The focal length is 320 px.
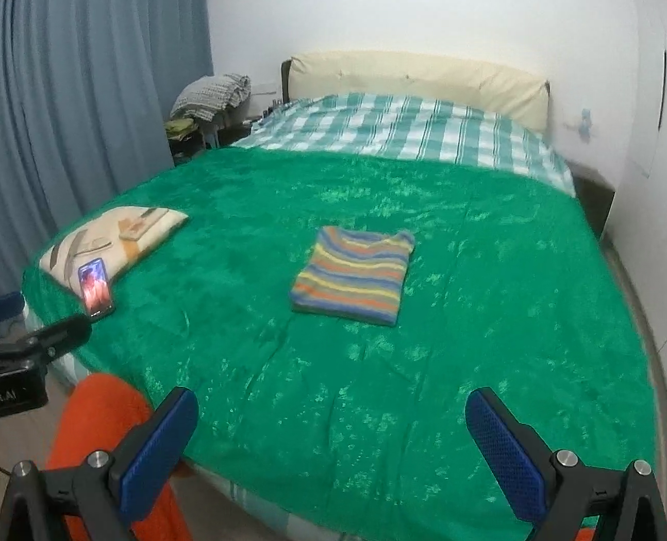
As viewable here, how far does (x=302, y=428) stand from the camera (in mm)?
364

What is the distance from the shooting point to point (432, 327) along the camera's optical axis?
490 mm

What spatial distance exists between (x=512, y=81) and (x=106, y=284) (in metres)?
1.944

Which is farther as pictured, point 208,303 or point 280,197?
point 280,197

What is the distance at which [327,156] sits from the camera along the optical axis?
49.25 inches

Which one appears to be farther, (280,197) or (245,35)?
(245,35)

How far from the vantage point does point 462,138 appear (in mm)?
1303

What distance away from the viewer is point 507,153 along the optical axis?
1225 millimetres

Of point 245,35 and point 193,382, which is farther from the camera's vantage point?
point 245,35

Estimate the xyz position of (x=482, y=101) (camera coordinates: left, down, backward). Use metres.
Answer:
(-0.799, -0.928, -1.400)

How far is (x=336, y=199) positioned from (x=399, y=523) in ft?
2.610

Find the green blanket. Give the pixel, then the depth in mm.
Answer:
[480,305], 519 mm

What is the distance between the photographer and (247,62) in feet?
6.541

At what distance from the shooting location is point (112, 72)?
51.42 inches

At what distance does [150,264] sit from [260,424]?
52.1 centimetres

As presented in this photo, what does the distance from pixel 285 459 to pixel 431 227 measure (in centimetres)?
60.7

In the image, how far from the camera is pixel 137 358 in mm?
457

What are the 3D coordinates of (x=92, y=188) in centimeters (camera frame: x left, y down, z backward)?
(149.2, -55.0, -150.5)
